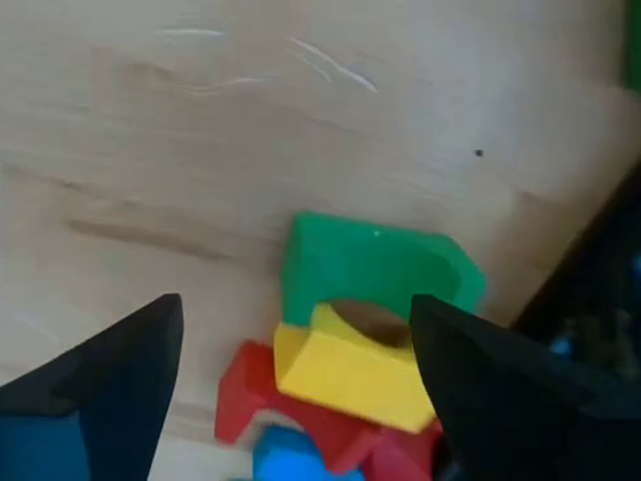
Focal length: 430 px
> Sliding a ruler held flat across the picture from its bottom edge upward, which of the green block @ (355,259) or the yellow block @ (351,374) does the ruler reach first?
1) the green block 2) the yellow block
2) the yellow block
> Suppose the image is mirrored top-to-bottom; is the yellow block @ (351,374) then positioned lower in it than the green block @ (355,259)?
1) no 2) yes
1) no
